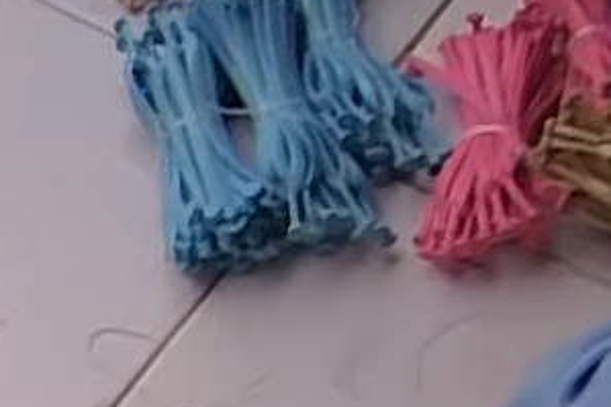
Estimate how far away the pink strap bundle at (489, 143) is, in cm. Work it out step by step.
Endpoints: (472, 15), (478, 264)
Real size ≈ 16.9 cm
Size in pixels = sqrt((478 - 472)^2 + (264 - 15)^2) = 249 px
Focal length ≈ 1330 px
Distance = focal length * real size / size in pixels = 1330 * 16.9 / 249 = 90.3 cm
